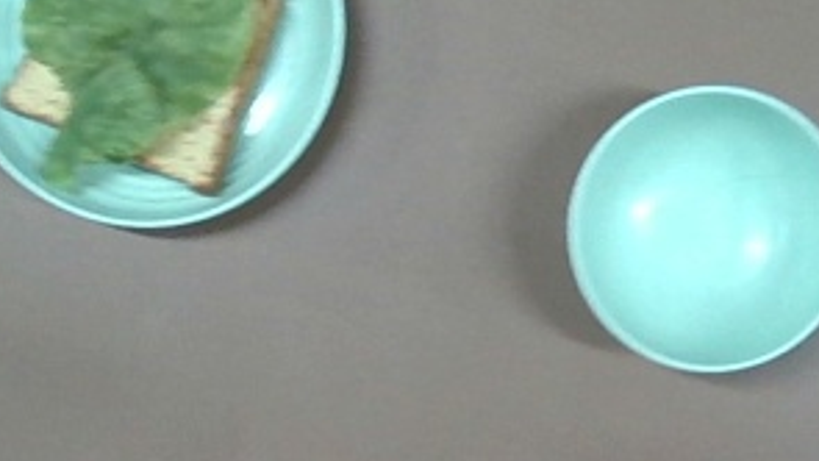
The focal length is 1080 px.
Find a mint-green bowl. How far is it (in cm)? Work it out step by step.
Location: (714, 206)
Opposite edges: (712, 87), (712, 370)
Span in the image = 370 - 87 = 283 px
Real span ≈ 13.6 cm
Depth = focal length * real span / span in the image = 1080 * 13.6 / 283 = 51.9 cm
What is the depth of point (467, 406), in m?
0.568
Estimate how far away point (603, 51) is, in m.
0.559
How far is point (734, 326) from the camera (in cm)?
53.6
